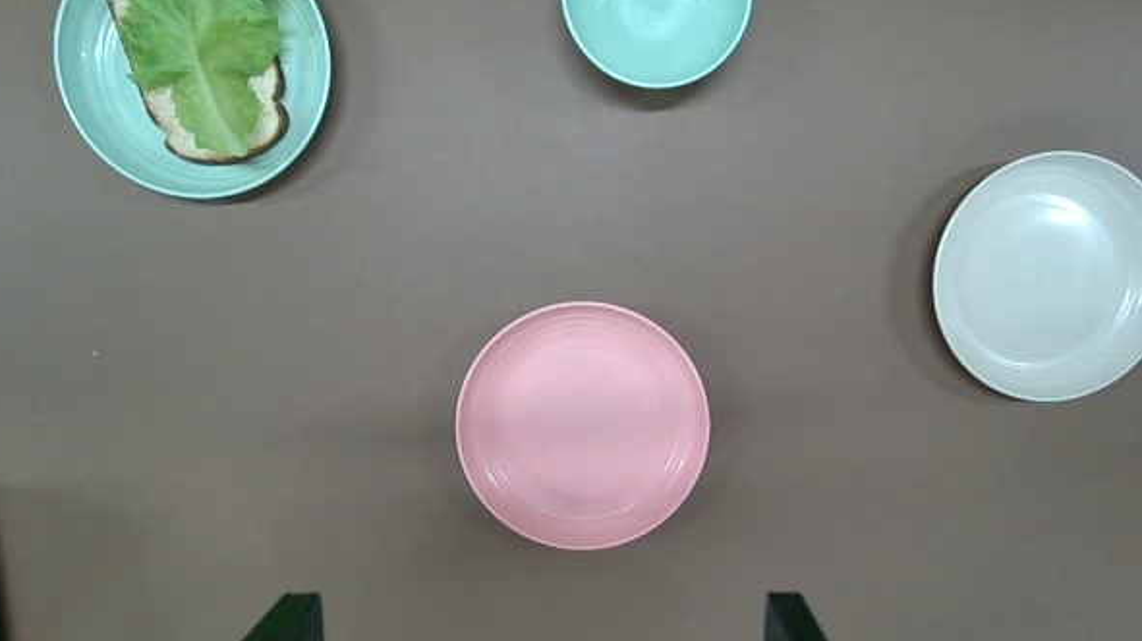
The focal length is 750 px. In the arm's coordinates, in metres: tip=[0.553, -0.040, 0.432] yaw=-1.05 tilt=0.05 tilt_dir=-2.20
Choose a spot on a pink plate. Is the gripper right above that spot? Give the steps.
Pink plate: at (580, 425)
Where the gripper would land: (569, 331)
Gap right in the picture ≈ 0.008 m
Gap up in the picture ≈ -0.077 m
Picture right, in the arm's axes = (cos(yaw), sin(yaw)) = (cos(-1.05), sin(-1.05)) = (0.498, -0.867)
Picture up, in the arm's axes = (-sin(yaw), cos(yaw)) = (0.867, 0.498)
Move = gap right · picture right + gap up · picture up = 0.008 · (0.498, -0.867) + (-0.077) · (0.867, 0.498) = (-0.063, -0.045) m
New position = tip + move = (0.553, -0.040) + (-0.063, -0.045) = (0.490, -0.085) m
Length of the move = √((-0.063)² + (-0.045)²) = 0.077 m
Lined up (within 0.02 m)? 0.077 ≥ 0.02, so no
